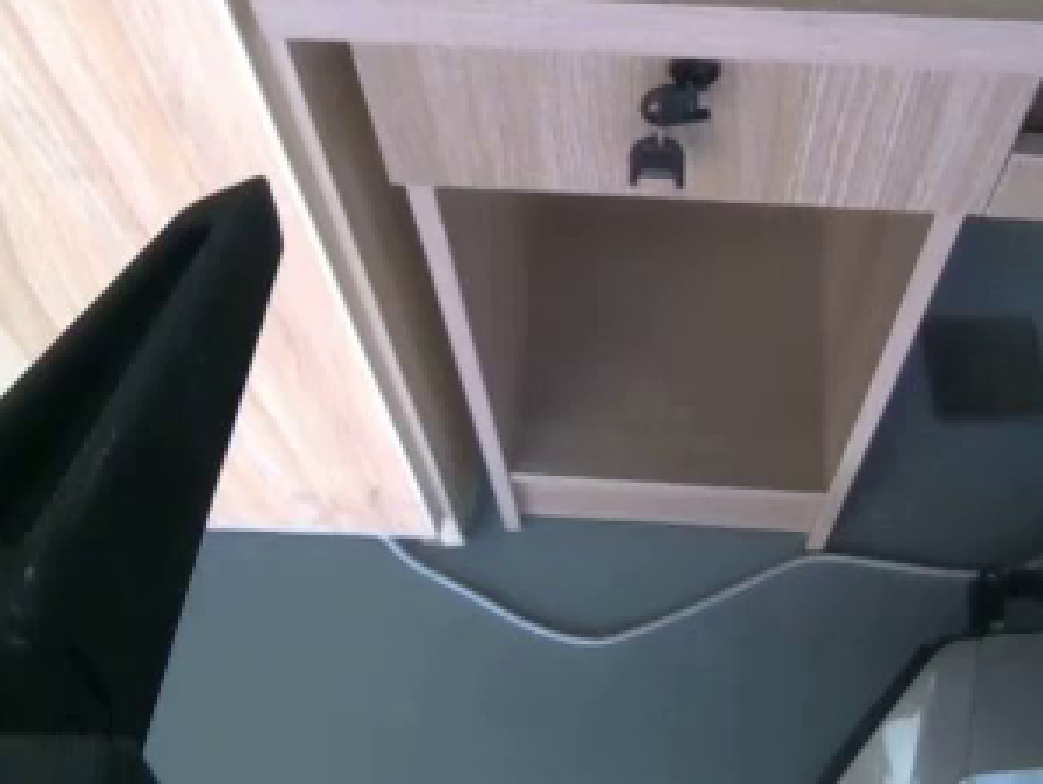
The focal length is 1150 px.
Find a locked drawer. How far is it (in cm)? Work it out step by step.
Position in the image: (880, 138)
Edges: (372, 111), (1008, 146)
Span in pixels = √((1008 - 372)² + (146 - 111)²) = 637 px
Actual span ≈ 28.4 cm
Depth = focal length · actual span / span in pixels = 1150 · 28.4 / 637 = 51.3 cm
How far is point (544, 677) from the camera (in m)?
0.990
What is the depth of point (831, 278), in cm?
96.6
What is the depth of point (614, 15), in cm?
43.4
